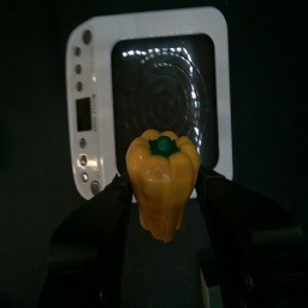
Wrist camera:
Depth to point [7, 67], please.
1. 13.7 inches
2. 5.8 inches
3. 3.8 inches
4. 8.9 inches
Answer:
4
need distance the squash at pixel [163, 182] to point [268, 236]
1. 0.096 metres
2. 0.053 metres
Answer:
2
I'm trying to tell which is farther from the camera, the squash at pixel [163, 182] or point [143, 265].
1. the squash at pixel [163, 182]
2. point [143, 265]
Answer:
2
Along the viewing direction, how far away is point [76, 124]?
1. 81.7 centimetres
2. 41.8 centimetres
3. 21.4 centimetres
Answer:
3
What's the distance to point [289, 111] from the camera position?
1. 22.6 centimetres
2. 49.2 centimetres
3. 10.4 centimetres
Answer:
1
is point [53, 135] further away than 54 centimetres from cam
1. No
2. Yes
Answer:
1
